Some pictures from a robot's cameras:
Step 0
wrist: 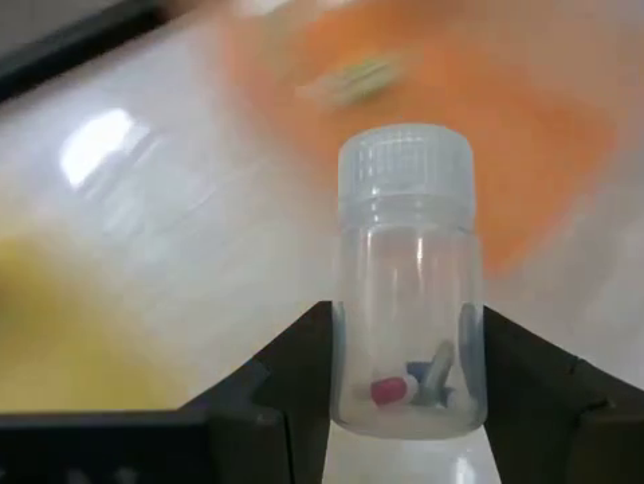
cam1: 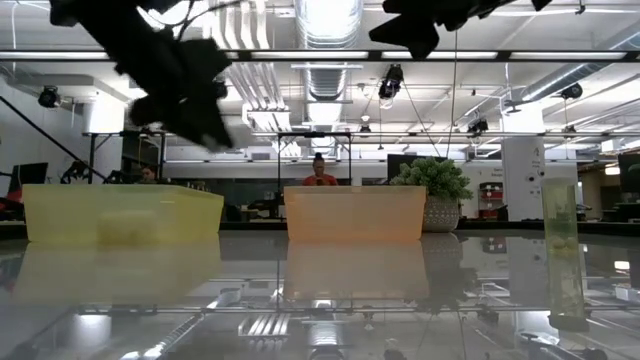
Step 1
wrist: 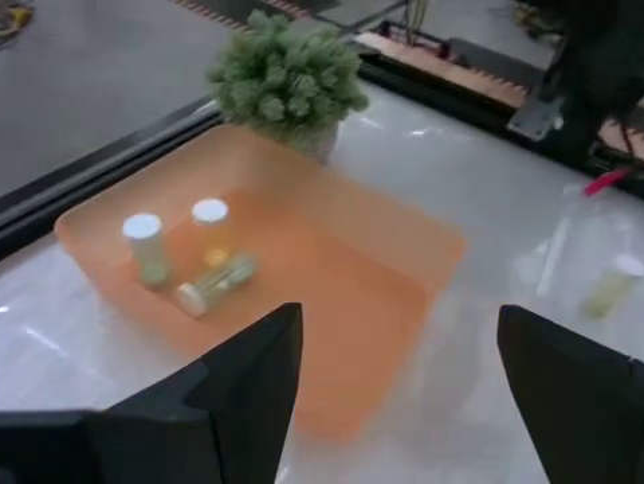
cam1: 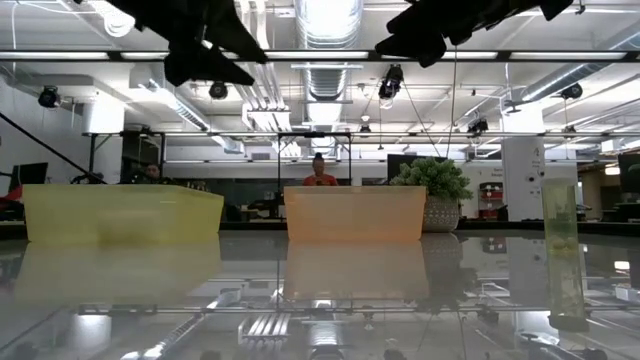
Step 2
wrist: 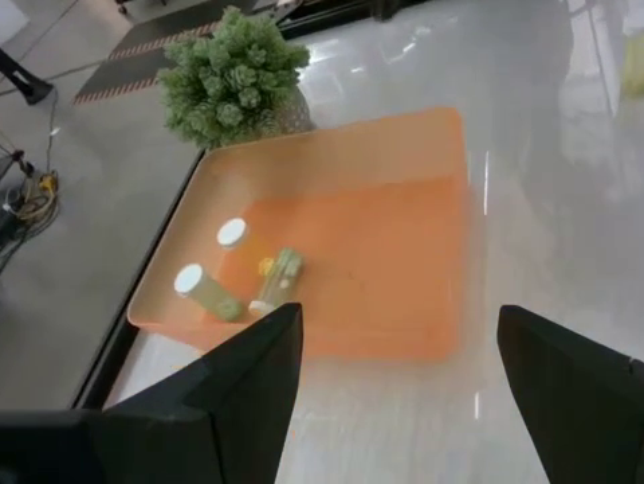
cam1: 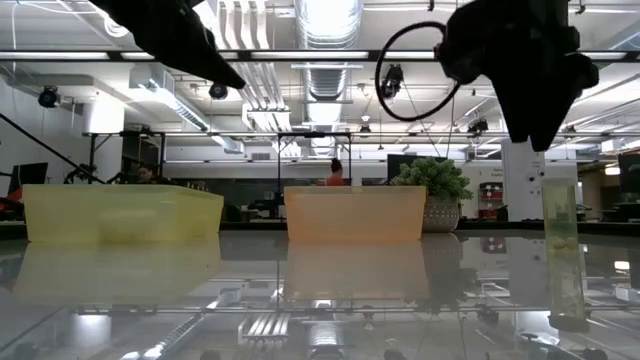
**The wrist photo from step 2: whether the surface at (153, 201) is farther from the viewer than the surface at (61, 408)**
Yep.

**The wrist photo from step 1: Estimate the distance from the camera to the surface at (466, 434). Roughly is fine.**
Roughly 30 centimetres.

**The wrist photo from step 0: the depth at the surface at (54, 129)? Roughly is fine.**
Roughly 31 centimetres.

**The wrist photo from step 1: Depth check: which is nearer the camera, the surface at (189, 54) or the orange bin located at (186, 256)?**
The orange bin located at (186, 256).

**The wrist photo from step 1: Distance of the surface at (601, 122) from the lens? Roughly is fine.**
Roughly 51 centimetres.

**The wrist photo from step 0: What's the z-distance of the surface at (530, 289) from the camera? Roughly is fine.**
Roughly 26 centimetres.

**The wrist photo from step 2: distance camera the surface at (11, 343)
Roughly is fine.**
Roughly 201 centimetres.

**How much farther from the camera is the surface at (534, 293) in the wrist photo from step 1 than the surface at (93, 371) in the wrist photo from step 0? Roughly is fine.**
17 centimetres.

